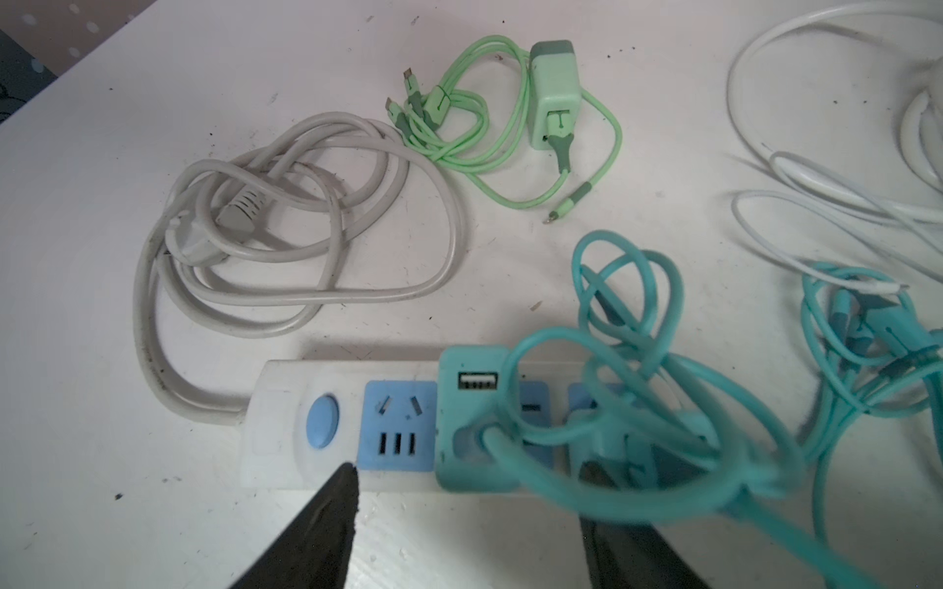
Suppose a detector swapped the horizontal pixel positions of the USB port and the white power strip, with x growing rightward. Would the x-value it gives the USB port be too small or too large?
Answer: Too small
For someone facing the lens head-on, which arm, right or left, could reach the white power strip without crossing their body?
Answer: Right
